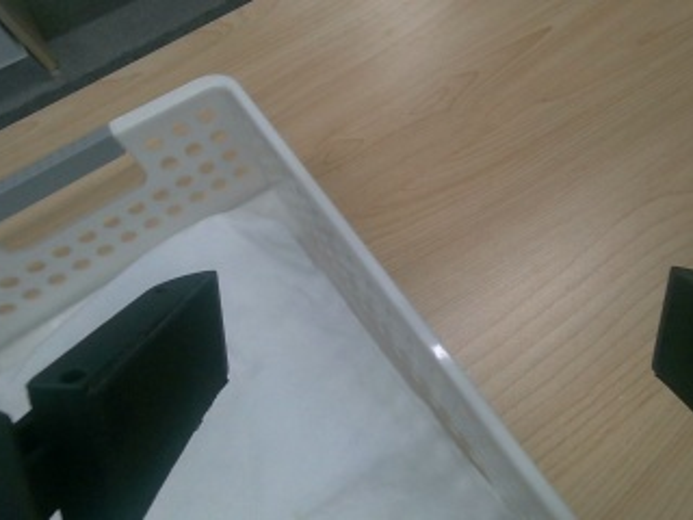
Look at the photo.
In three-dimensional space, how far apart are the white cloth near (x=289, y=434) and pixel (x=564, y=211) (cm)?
around 19.8 cm
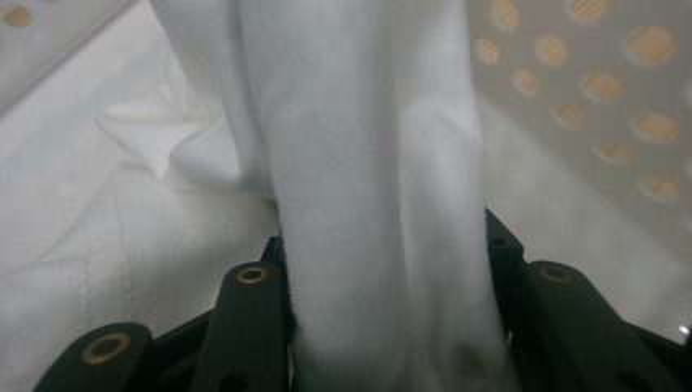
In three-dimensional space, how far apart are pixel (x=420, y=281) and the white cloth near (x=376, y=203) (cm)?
around 2.4 cm
